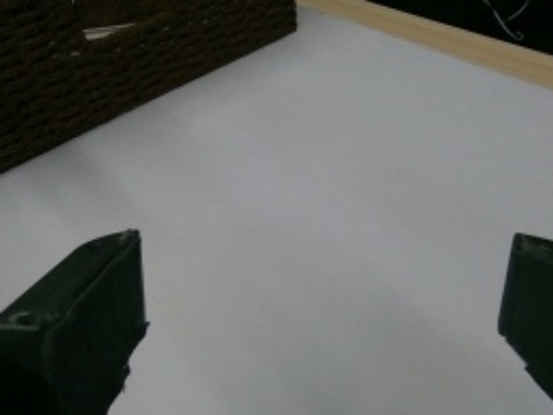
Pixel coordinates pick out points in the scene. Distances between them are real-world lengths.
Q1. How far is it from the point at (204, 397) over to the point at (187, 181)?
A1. Approximately 0.172 meters

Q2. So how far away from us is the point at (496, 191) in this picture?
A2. Approximately 0.313 meters

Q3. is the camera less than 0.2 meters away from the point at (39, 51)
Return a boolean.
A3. False

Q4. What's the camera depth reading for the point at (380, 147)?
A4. Approximately 0.359 meters

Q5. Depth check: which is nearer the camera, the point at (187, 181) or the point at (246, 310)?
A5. The point at (246, 310)

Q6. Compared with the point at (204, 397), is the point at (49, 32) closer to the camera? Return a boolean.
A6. False

